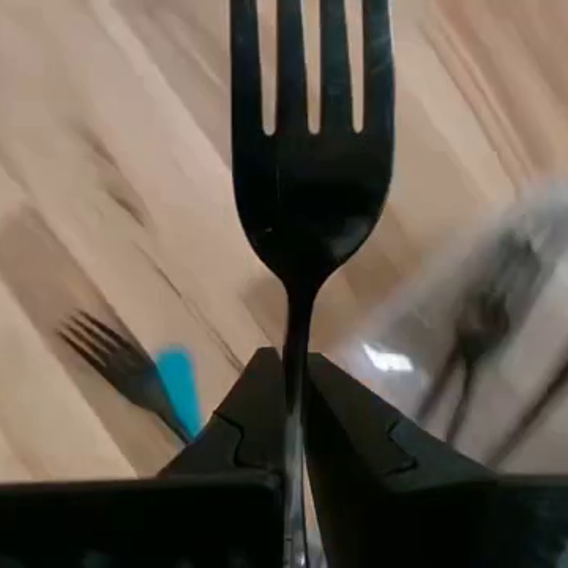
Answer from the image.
Query: Verify: width of the dark fork @ (115, 357) > 0.4 in?
(A) No
(B) Yes
Result: B
Query: Depth to the dark fork @ (115, 357), please.
(A) 10 in
(B) 21 in
Result: A
Query: How long is the dark fork @ (115, 357) please?
(A) 3 in
(B) 1 in
Result: A
